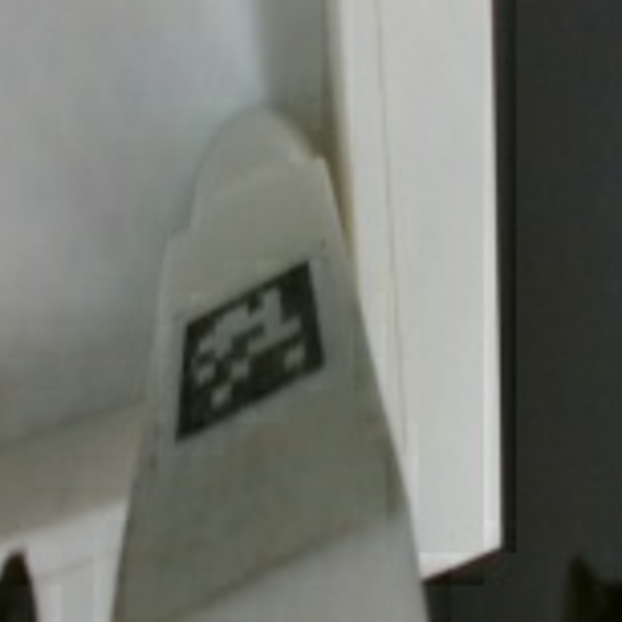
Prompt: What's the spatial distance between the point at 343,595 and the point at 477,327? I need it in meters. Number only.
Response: 0.081

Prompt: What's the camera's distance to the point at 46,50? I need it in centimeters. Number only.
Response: 13.9

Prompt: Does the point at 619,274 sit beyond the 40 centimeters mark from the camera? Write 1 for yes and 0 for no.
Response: 0

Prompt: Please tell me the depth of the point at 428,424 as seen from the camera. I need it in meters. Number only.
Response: 0.143

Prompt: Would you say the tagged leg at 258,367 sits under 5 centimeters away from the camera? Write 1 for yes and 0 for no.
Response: 0

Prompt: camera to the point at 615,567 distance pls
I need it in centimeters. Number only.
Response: 19.5

